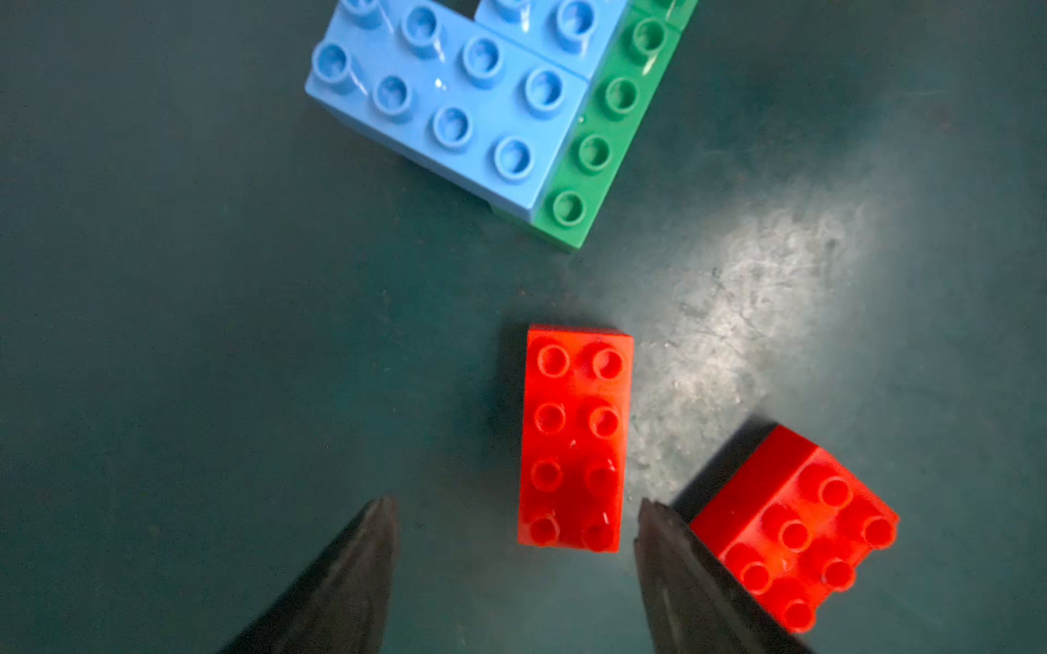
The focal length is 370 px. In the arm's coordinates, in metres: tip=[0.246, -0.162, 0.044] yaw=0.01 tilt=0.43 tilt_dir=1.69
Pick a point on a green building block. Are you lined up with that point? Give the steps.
Green building block: pixel (645, 42)
Going straight down, the gripper lands at: (522, 494)
Error right in the picture ≈ 0.034 m
Error up in the picture ≈ 0.121 m
Picture right, in the arm's axes = (cos(yaw), sin(yaw)) = (cos(0.01), sin(0.01)) = (1.000, 0.010)
Picture up, in the arm's axes = (-sin(yaw), cos(yaw)) = (-0.010, 1.000)
Move = error right × picture right + error up × picture up = 0.034 × (1.000, 0.010) + 0.121 × (-0.010, 1.000) = (0.033, 0.121) m
Target = tip + move = (0.246, -0.162) + (0.033, 0.121) = (0.279, -0.041) m
Distance to move = √(0.033² + 0.121²) = 0.125 m
Lined up (within 0.02 m)? 0.125 ≥ 0.02, so no
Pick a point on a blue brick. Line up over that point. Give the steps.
Blue brick: pixel (416, 76)
Going straight down, the gripper lands at: (522, 494)
Error right in the picture ≈ -0.024 m
Error up in the picture ≈ 0.105 m
Picture right, in the arm's axes = (cos(yaw), sin(yaw)) = (cos(0.01), sin(0.01)) = (1.000, 0.010)
Picture up, in the arm's axes = (-sin(yaw), cos(yaw)) = (-0.010, 1.000)
Move = error right × picture right + error up × picture up = -0.024 × (1.000, 0.010) + 0.105 × (-0.010, 1.000) = (-0.025, 0.105) m
Target = tip + move = (0.246, -0.162) + (-0.025, 0.105) = (0.221, -0.057) m
Distance to move = √((-0.025)² + 0.105²) = 0.108 m
Lined up already (within 0.02 m)? 0.108 ≥ 0.02, so no
